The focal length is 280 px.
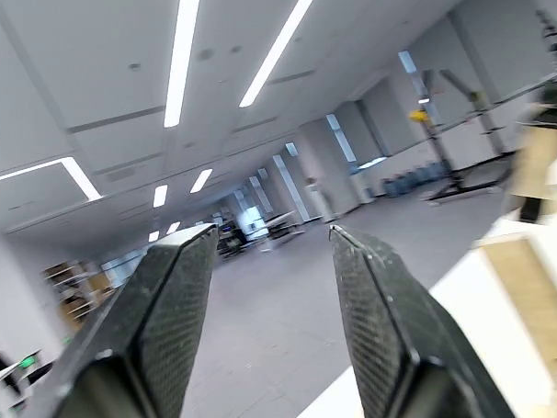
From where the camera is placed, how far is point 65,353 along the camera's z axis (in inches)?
2.17

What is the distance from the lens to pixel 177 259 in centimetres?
6.9

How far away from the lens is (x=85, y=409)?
1.99 inches

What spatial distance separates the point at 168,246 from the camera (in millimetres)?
73

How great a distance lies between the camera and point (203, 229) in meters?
0.087

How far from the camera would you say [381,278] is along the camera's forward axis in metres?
0.063

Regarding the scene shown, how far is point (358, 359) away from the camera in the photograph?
0.072 metres

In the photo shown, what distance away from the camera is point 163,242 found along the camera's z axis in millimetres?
76

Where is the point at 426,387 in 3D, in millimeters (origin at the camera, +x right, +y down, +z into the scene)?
(30, 36, 55)

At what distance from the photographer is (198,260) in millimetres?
80

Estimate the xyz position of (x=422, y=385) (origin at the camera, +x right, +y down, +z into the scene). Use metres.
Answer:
(0.029, 0.035, 0.055)

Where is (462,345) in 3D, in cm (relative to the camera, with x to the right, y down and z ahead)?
(3.8, 2.9, 5.7)
